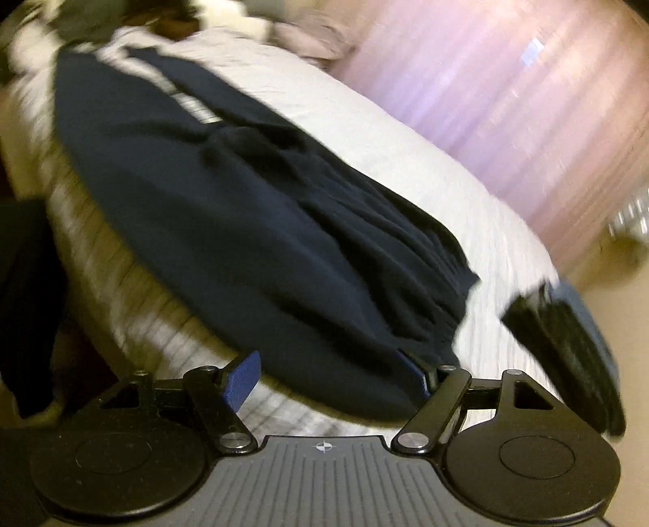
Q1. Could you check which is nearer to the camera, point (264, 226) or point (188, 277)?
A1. Point (188, 277)

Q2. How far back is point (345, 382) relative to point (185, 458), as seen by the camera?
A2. 161mm

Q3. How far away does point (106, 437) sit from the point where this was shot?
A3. 48mm

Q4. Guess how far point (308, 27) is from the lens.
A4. 1434mm

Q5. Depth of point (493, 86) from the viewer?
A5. 1273mm

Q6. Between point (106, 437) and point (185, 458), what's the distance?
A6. 22mm

